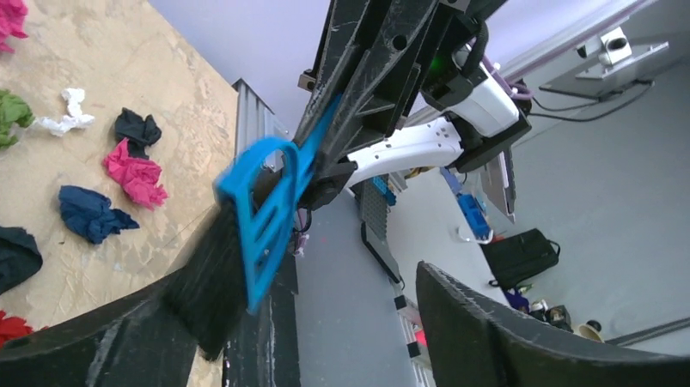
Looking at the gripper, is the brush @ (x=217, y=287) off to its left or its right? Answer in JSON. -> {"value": "left"}
